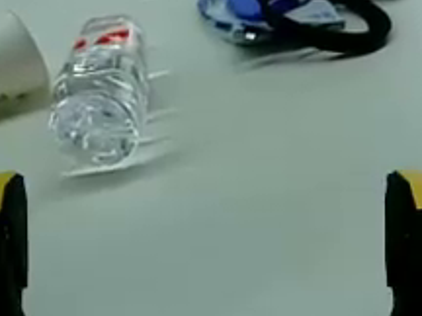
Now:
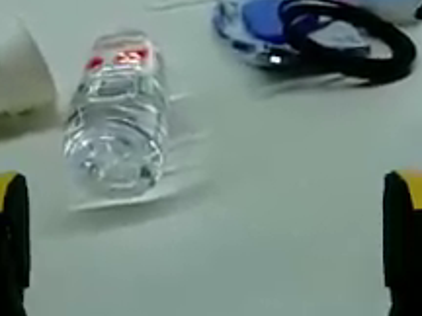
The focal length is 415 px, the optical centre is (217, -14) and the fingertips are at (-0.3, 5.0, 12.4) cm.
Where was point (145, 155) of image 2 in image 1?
[124, 125]
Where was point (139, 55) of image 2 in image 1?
[121, 36]
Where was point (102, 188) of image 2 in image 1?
[88, 156]
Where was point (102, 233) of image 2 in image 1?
[89, 195]
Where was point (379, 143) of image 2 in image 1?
[350, 111]
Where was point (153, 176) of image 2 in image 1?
[131, 144]
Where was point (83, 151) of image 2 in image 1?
[67, 122]
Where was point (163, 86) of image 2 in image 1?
[140, 64]
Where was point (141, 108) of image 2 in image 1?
[120, 84]
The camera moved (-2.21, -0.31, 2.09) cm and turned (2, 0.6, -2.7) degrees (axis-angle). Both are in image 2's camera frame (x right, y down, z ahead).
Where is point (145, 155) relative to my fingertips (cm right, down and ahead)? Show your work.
In image 1: (124, 125)
Lens distortion: large, but it mostly cancels out here
Corrected for the turn = (124, 125) rotated by (-2, -0.6, 2.7) degrees = (111, 137)
Disparity in x = 111 − 145 = -34 px
Pixels from centre = 111 − 217 = -106 px
Depth = (focal length × move right − pixels from centre × move ahead) / disparity = (415 × (-2.21) − (-106) × 2.09) / (-34) = (-917.15 − (-221.54)) / (-34) = -695.61 / (-34) = 20.5 cm
Right of the camera ≈ -3.8 cm
Down from the camera ≈ 8.9 cm
From the fingertips = (right, down, depth) − fingertips = (-3.8, 8.9, 20.5) − (-0.3, 5.0, 12.4) = (-3.5, 3.9, 8.1) cm
Is that point where the fingertips would close? no
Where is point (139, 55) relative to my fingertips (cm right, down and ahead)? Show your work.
In image 1: (121, 36)
Lens distortion: small
Corrected for the turn = (121, 36) rotated by (-2, -0.6, 2.7) degrees = (113, 46)
Disparity in x = 113 − 139 = -26 px
Pixels from centre = 113 − 217 = -104 px
Depth = (focal length × move right − pixels from centre × move ahead) / disparity = (415 × (-2.21) − (-104) × 2.09) / (-26) = (-917.15 − (-217.36)) / (-26) = -699.79 / (-26) = 26.9 cm
Right of the camera ≈ -5.2 cm
Down from the camera ≈ 4.6 cm
From the fingertips = (right, down, depth) − fingertips = (-5.2, 4.6, 26.9) − (-0.3, 5.0, 12.4) = (-4.9, -0.4, 14.5) cm
Is that point where the fingertips would close? no
